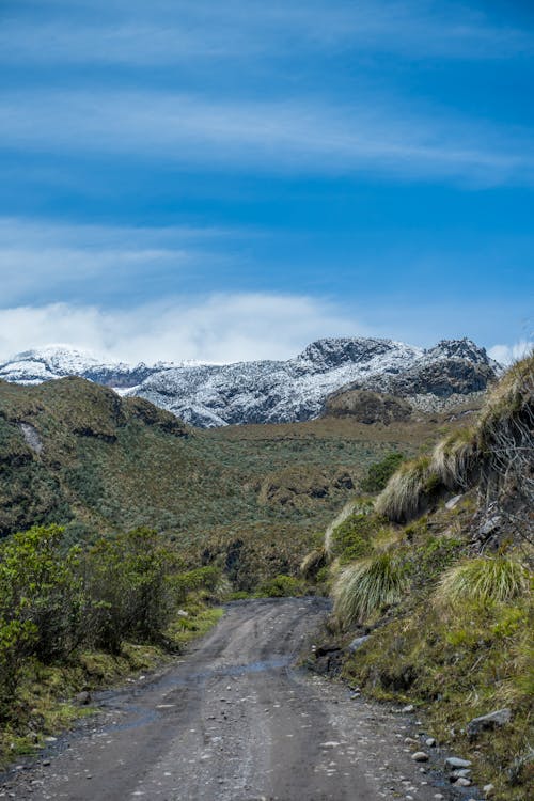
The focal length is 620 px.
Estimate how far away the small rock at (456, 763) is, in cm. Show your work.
Edges: (445, 763), (470, 763)
Real span ≈ 27.0 cm
Span in the image = 470 − 445 = 25 px
Depth = focal length × real span / span in the image = 620 × 27.0 / 25 = 669.6 cm
